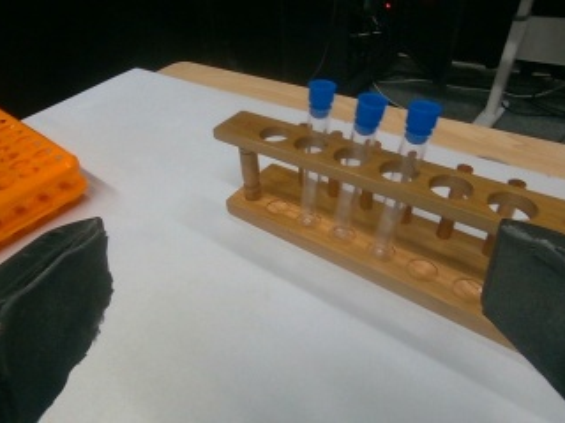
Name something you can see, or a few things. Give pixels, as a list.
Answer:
- wooden rack (429,212)

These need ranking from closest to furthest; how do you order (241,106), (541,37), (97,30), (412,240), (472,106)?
1. (412,240)
2. (241,106)
3. (97,30)
4. (541,37)
5. (472,106)

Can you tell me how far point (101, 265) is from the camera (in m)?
0.081

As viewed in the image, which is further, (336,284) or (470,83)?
(470,83)

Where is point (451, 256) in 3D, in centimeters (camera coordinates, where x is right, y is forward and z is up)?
(11.5, 27.1, -3.1)

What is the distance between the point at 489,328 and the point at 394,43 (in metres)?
2.061

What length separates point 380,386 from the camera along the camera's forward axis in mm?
221

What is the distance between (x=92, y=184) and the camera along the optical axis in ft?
1.273

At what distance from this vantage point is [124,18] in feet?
4.083

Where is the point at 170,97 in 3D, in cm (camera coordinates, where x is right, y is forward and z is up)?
(-16.0, 53.5, 16.2)

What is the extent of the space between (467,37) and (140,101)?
6.382 ft

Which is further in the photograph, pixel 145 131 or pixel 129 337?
pixel 145 131

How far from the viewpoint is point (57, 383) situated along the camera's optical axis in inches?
2.61

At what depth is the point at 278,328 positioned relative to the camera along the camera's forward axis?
251 millimetres

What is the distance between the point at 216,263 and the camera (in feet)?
0.971

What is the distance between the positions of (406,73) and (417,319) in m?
2.056

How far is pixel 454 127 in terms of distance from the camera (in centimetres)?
46.5

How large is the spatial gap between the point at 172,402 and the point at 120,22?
134.6 cm
